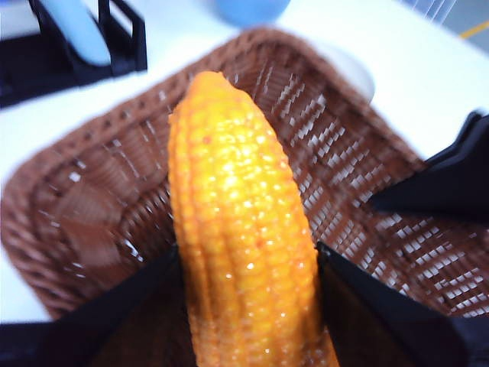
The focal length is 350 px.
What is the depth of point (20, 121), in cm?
40.5
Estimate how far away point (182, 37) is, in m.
0.57
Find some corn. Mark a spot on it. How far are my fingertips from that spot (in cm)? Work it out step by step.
Where the fingertips would meet: at (253, 267), depth ≈ 12.3 cm
Corn: at (248, 254), depth ≈ 10.8 cm
Forward = object depth - fingertip depth = 10.8 - 12.3 = -1.5 cm
Right of the fingertips ≈ -0.1 cm
Down from the fingertips ≈ -0.8 cm
Distance = √(forward² + right² + down²) = √((-1.5)² + (-0.1)² + (-0.8)²) = 1.7 cm
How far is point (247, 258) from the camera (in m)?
0.11
